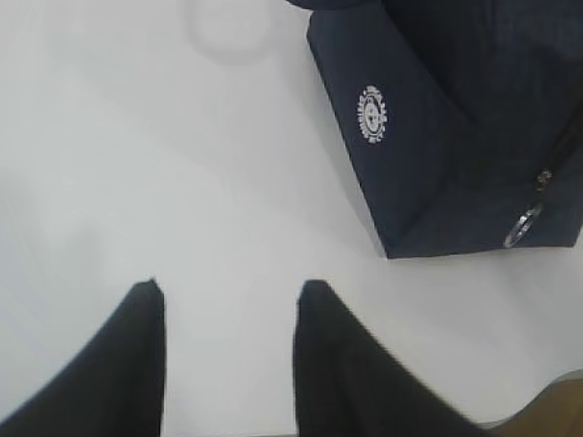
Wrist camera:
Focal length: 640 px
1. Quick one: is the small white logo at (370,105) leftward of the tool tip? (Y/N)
N.
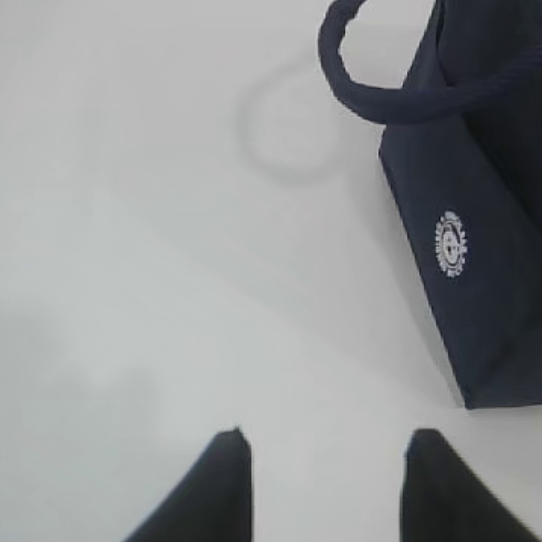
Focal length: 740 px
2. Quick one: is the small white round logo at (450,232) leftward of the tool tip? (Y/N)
N.
